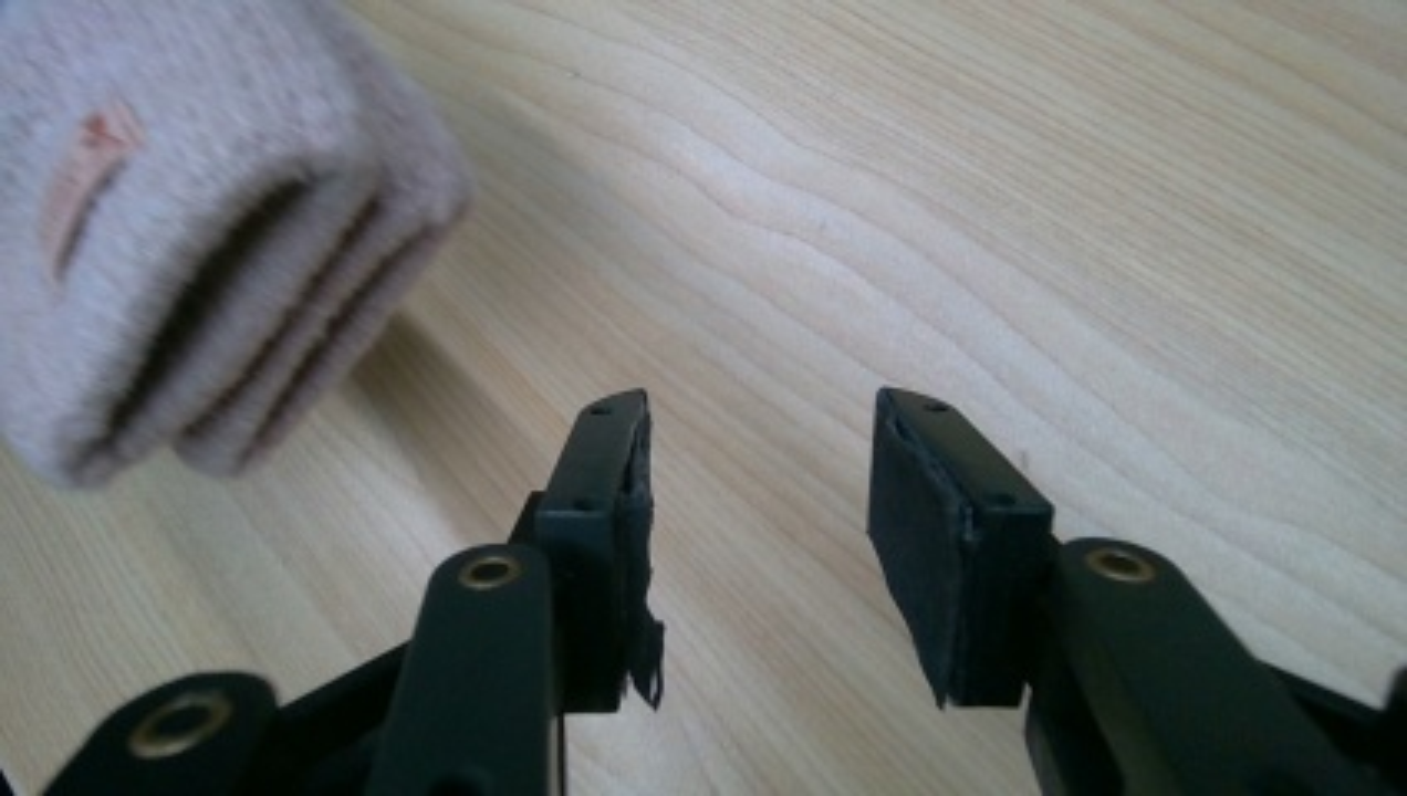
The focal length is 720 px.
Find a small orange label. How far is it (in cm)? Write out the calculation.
Position in the image: (111, 137)
Edge pixels: (44, 243), (127, 108)
Size in pixels = sqrt((127 - 44)^2 + (243 - 108)^2) = 158 px
Physical size ≈ 2.4 cm
Depth = focal length * physical size / size in pixels = 720 * 2.4 / 158 = 10.9 cm
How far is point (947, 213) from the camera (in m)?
0.18
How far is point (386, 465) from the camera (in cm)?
18.5
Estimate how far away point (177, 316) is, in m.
0.12
